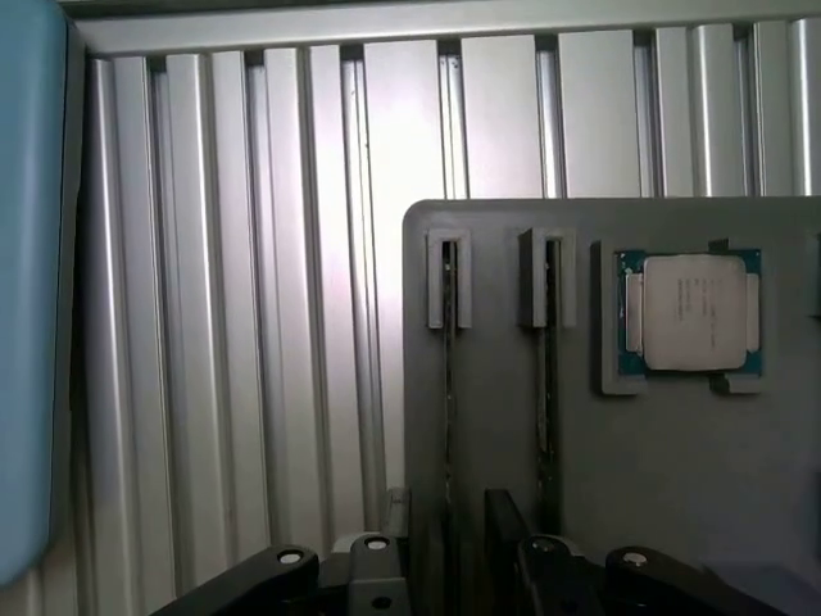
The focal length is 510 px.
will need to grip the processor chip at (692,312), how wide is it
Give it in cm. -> 5.1 centimeters
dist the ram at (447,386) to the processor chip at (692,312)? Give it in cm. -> 9.4 centimeters
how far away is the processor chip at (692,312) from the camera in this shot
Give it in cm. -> 18.3 centimeters
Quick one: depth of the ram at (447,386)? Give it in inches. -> 7.7 inches
